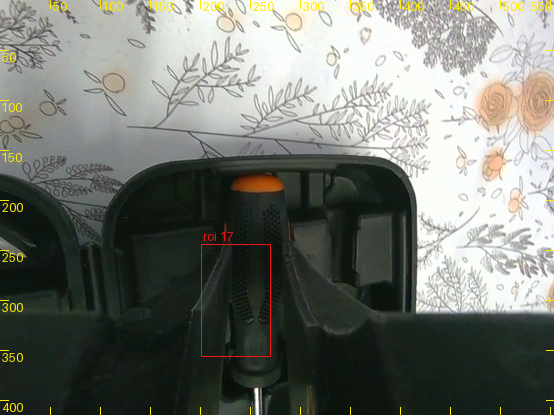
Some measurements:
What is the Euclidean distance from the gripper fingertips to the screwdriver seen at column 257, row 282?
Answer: 0.6 inches.
